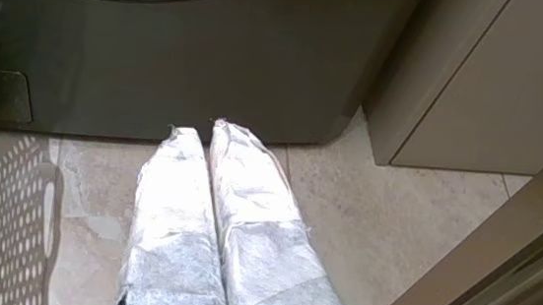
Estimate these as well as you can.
Let me know the depth of pixel (204, 43). -> approximately 74.9 cm
Tell me the distance between pixel (488, 59) and pixel (69, 268). -> approximately 56.4 cm
Tell me the distance from the camera to pixel (488, 59). -> approximately 80.2 cm
Straight-line distance, pixel (204, 43) to pixel (10, 143)? -> approximately 33.2 cm
i need the depth for pixel (259, 52) -> approximately 77.2 cm
Give me the range from the camera to pixel (517, 150). -> approximately 97.4 cm
